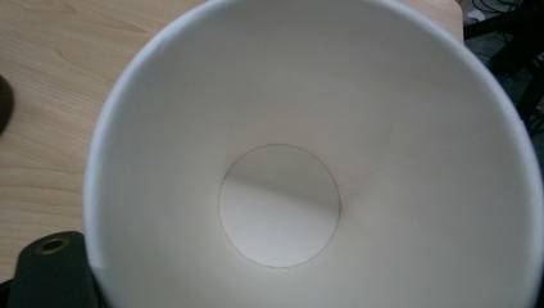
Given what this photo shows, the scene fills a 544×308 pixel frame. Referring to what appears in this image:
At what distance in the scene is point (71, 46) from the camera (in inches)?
9.69

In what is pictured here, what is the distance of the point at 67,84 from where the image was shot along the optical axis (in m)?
0.23

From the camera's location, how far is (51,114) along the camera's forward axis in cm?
21.6

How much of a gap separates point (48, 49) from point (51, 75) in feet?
0.10

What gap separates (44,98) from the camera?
8.72 inches

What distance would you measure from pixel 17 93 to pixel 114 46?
83 millimetres

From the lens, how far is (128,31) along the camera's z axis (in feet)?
0.85

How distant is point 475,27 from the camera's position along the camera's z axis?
113.4 cm

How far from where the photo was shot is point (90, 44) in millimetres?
250

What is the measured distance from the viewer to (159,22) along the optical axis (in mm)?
269

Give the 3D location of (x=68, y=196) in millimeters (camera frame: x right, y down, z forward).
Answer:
(-139, 30, 190)

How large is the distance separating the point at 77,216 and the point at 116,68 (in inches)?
5.05

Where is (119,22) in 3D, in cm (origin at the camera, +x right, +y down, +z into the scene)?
(-14.5, -12.5, 26.4)

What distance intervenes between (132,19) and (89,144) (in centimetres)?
13.6

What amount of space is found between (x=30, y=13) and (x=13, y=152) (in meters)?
0.15

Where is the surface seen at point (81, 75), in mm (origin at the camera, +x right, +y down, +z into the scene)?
(-161, -67, 234)

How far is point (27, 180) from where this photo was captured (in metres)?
0.19
